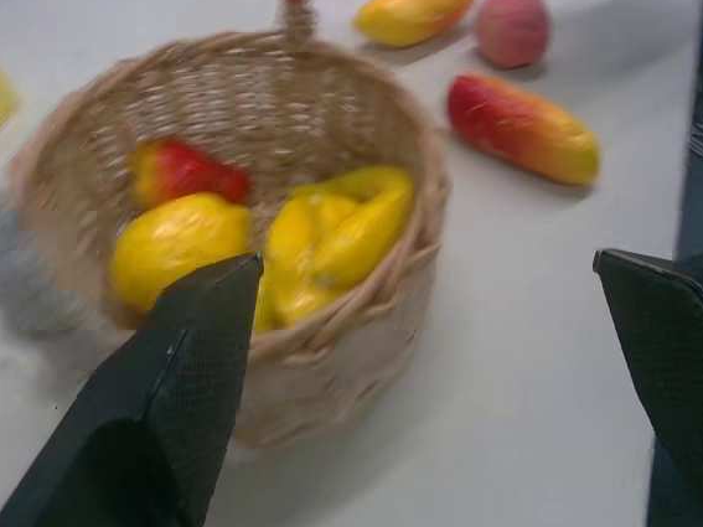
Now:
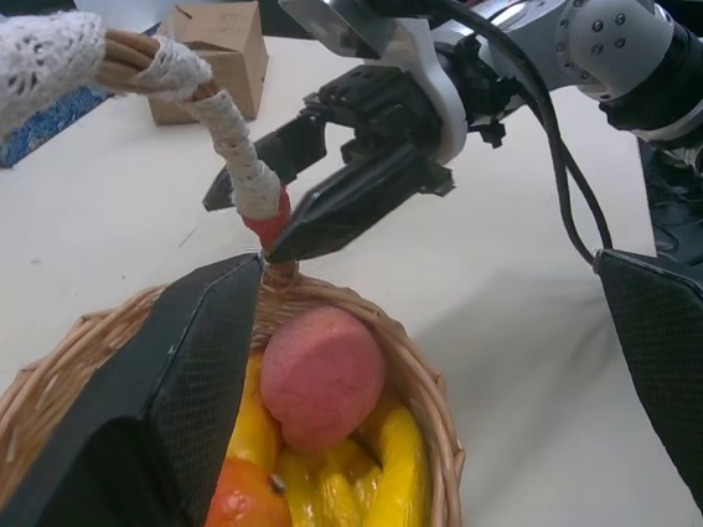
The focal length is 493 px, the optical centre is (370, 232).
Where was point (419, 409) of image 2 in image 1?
[422, 166]
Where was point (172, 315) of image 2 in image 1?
on the gripper
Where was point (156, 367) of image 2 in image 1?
on the gripper
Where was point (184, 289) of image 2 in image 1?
on the gripper
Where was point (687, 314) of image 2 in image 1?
on the gripper
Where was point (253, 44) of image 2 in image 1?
out of view
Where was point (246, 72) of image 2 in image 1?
out of view
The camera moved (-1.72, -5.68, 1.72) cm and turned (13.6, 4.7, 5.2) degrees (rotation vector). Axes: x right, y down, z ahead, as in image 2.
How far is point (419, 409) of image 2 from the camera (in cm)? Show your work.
Match in image 1: (422, 166)
Lens distortion: small
Without the rotation = (422, 166) rotated by (-13.6, -4.7, -5.2) degrees = (380, 281)
Shift in y = 281 − 409 = -128 px
Pixels from centre = 281 − 232 = 49 px
Depth = (focal length × move down − pixels from centre × move ahead) ÷ shift = (493 × (-5.68) − 49 × 1.72) ÷ (-128) = (-2800.24 − 84.28) ÷ (-128) = -2884.52 ÷ (-128) = 22.5 cm
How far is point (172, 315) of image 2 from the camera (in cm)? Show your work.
Match in image 1: it moves with the camera, so can't triangulate
Depth ≈ 6.9 cm
